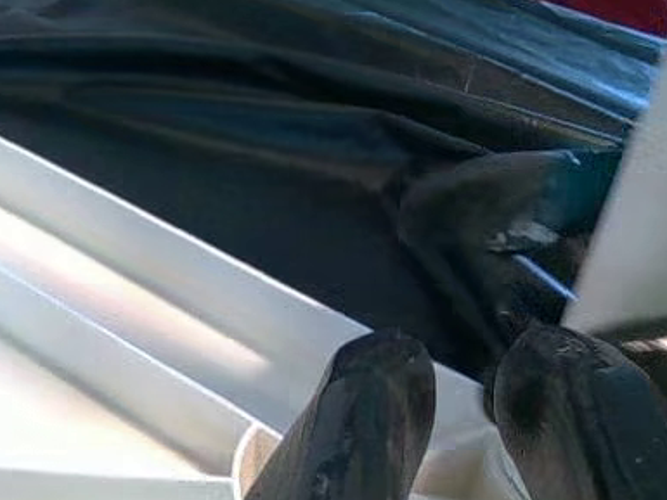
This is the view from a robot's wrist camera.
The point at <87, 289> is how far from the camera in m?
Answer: 0.271
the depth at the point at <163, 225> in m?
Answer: 0.272
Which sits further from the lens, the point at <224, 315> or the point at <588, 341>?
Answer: point at <224, 315>
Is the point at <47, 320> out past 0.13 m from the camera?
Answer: Yes
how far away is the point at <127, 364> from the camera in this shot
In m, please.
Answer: 0.221
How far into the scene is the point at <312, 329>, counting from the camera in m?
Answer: 0.236
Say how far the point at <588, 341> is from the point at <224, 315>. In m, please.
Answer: 0.183
